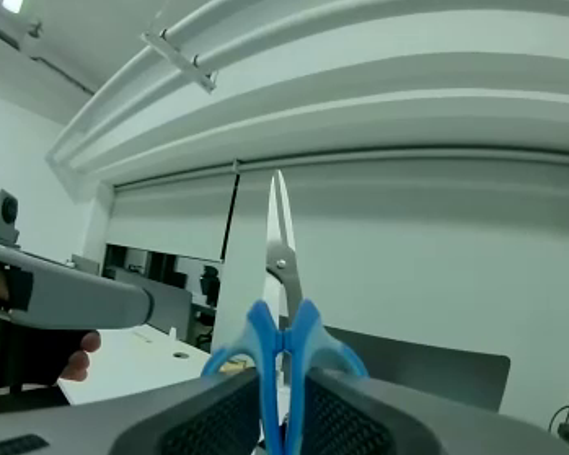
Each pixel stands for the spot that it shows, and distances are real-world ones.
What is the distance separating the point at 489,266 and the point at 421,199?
0.389 meters

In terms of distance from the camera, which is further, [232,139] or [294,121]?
[232,139]

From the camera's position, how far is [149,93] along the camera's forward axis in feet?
4.194

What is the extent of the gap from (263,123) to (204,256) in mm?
868

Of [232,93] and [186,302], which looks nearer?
[186,302]

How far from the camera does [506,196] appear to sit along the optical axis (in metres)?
0.792

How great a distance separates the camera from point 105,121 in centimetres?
164.1

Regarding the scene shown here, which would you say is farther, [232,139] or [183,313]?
[232,139]

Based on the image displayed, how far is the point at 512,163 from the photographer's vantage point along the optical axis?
80.2 centimetres

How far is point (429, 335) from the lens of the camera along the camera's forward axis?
81.2cm

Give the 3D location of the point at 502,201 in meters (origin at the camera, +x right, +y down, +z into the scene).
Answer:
(0.876, -0.125, 0.794)

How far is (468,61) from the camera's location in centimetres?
73.3

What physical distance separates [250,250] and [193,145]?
0.785 m

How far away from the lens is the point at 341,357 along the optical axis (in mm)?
100

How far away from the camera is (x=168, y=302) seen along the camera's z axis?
114.7 centimetres

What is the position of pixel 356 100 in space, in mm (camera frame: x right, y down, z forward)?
(315, -572, 1022)

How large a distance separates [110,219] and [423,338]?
2.972 meters
